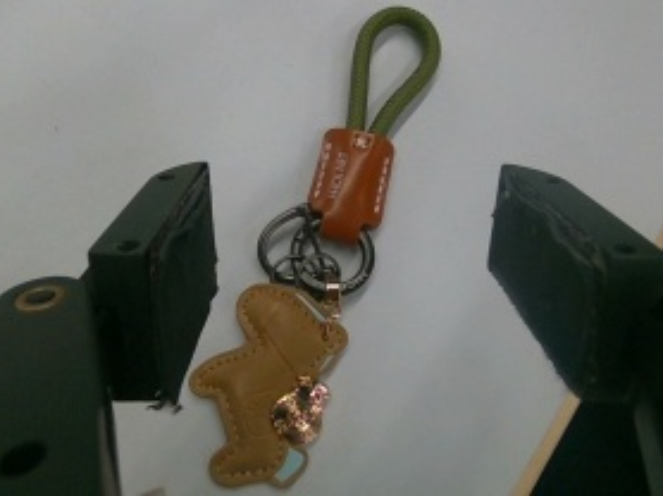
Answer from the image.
Input: Based on the photo, is the tag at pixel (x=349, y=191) narrow enough to grip with fingers that open to 12 millimetres? True or false?
Output: False
Input: In screen terms, is the tag up or down from the keychain?
Output: Up
